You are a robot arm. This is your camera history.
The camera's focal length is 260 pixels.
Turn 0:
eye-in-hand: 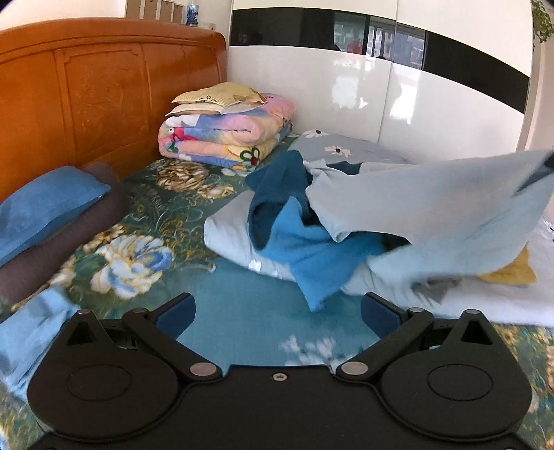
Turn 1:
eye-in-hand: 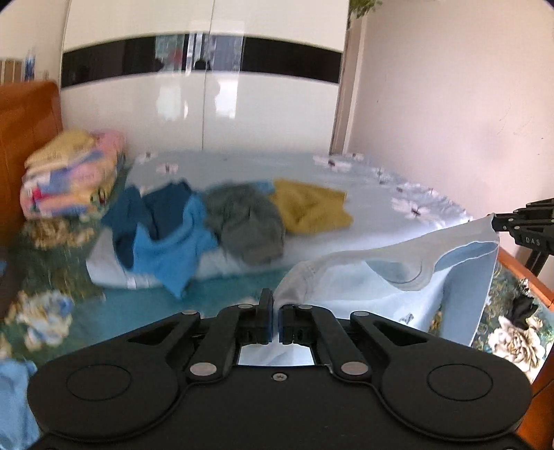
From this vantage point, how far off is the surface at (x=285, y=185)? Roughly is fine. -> It's 1.02 m away.
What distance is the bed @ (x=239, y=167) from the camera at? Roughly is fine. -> 1.27 m from the camera.
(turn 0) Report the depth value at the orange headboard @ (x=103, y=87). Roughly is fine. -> The depth is 0.59 m.
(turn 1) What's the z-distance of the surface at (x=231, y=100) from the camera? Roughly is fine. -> 1.63 m, roughly.
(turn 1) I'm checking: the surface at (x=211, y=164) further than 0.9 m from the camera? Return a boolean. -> true
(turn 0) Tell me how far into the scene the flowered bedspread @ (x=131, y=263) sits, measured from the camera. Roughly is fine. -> 0.49 m, roughly.
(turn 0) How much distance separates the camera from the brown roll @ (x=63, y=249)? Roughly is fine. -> The camera is 0.43 m from the brown roll @ (x=63, y=249).
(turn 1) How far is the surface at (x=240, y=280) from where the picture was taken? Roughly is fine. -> Somewhere near 0.65 m.
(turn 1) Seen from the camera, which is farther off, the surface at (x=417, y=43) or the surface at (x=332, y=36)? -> That would be the surface at (x=417, y=43).
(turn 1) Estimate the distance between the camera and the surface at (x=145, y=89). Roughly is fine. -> 1.36 m from the camera.
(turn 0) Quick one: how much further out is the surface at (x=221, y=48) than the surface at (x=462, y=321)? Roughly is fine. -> It's 1.13 m deeper.
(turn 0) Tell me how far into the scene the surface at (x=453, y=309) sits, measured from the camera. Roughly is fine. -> Roughly 0.41 m.
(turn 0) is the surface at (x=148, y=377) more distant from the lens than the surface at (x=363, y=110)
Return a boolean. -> false
